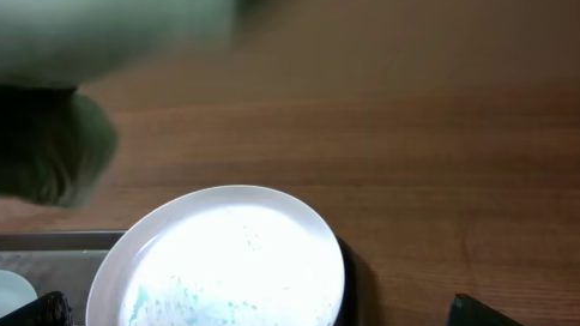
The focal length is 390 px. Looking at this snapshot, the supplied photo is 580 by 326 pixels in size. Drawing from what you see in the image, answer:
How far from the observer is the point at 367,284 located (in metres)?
0.295

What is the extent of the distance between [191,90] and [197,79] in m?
0.023

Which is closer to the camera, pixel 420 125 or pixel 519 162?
pixel 519 162

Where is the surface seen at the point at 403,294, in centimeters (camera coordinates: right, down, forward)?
(8.1, 9.4, 28.5)

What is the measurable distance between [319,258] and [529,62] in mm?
454

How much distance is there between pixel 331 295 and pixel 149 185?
27.8 centimetres

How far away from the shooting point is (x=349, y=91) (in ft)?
1.966

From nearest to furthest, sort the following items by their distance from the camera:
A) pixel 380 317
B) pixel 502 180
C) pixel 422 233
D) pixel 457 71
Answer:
1. pixel 380 317
2. pixel 422 233
3. pixel 502 180
4. pixel 457 71

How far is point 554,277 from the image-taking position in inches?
11.24

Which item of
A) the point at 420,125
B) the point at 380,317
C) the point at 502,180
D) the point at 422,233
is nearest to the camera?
the point at 380,317

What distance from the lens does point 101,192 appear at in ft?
1.461

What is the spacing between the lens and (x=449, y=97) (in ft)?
1.812

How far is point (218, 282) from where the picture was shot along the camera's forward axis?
0.292 meters

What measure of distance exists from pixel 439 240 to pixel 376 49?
324mm

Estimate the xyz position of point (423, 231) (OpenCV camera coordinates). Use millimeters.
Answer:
(112, 58, 337)

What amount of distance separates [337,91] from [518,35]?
24.5cm

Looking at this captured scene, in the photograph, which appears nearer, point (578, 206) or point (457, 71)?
point (578, 206)

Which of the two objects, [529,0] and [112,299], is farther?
[529,0]

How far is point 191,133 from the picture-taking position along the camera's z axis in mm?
551

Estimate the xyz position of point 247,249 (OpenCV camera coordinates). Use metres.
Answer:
(-0.035, 0.070, 0.313)

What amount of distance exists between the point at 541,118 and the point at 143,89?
0.562 meters

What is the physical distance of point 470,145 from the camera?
443 mm

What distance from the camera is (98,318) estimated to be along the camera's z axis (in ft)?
0.847
